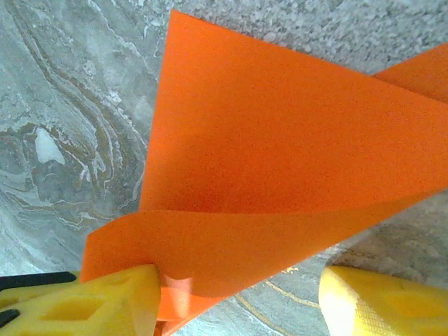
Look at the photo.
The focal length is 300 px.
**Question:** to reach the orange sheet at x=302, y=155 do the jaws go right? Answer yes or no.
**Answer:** yes

